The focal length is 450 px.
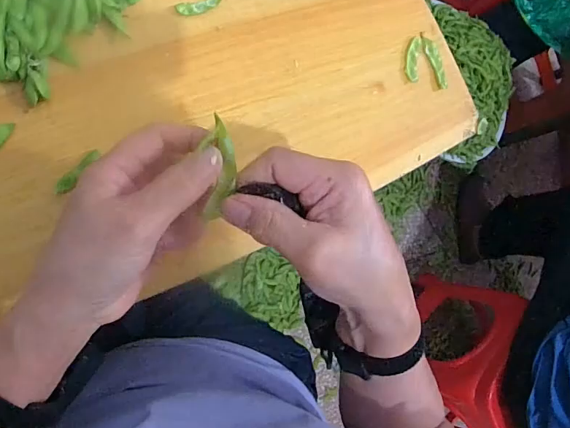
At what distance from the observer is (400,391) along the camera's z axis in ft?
0.992

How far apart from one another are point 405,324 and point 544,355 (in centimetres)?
63.3

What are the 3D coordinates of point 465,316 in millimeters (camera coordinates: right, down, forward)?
(566, 333, 1306)

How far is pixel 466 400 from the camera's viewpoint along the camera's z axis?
0.825 metres

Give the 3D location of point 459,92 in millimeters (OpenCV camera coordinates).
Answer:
(182, -115, 423)

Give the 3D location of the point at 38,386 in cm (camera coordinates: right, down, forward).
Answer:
(-12.6, 9.9, 20.3)

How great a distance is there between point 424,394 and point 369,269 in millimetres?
159

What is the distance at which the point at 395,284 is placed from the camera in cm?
23.6

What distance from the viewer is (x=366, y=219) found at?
0.223 metres

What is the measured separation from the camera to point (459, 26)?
101.8 cm

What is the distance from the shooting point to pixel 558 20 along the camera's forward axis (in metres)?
0.931

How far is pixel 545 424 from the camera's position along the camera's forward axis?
660mm

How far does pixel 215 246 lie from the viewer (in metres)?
0.322

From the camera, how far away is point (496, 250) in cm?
143.3
